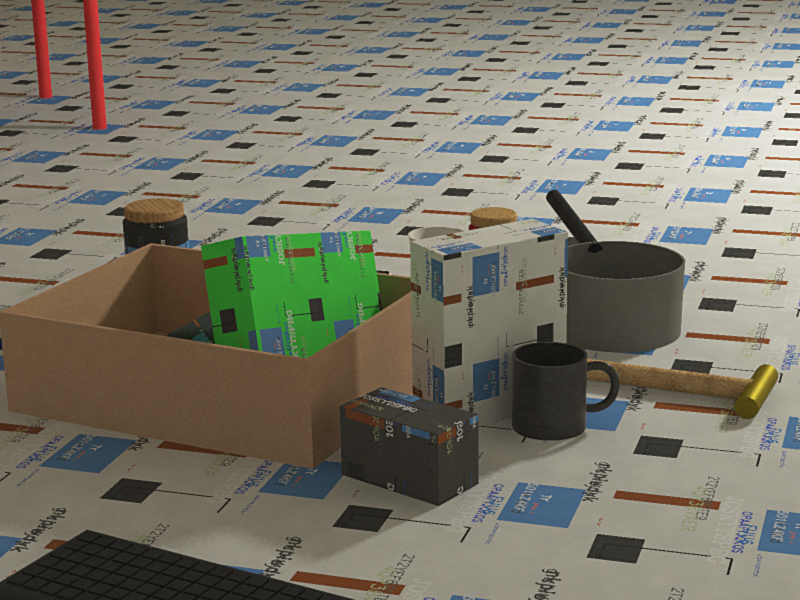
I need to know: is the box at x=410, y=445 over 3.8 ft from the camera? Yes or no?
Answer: Yes
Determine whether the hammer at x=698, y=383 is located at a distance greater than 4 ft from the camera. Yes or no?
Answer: Yes
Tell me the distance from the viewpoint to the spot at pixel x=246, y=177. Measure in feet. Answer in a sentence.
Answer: The camera is 9.7 ft from the spot at pixel x=246, y=177.
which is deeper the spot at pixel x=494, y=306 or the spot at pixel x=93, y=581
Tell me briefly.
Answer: The spot at pixel x=494, y=306.
